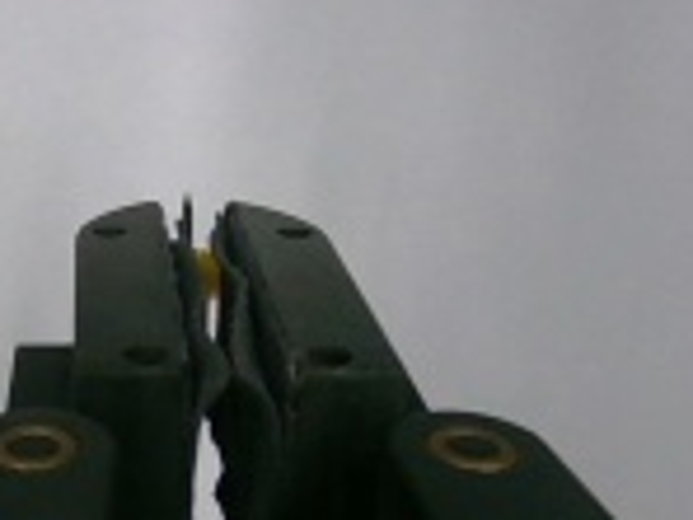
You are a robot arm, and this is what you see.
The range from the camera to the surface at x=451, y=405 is 0.17 metres.
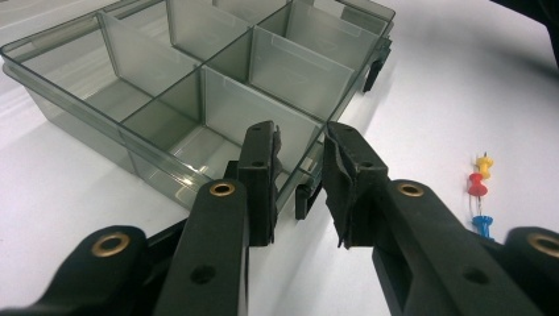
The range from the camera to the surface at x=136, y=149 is 0.11 metres.
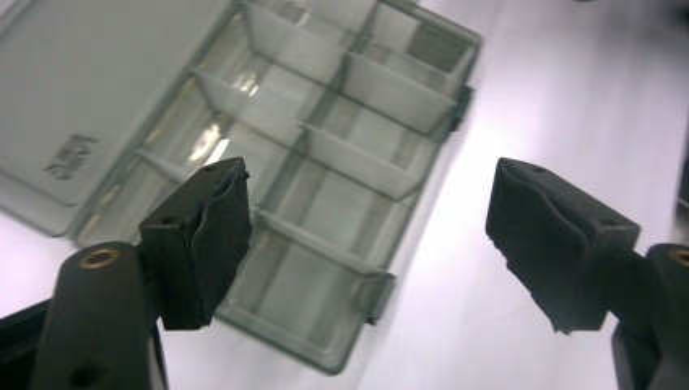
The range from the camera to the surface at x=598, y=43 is 0.27 metres.
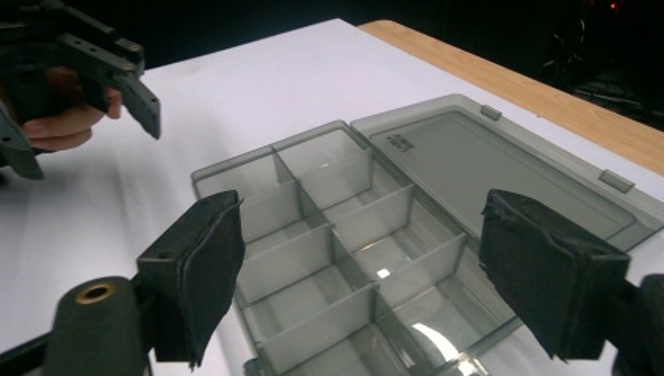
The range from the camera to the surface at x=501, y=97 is 0.37 metres.
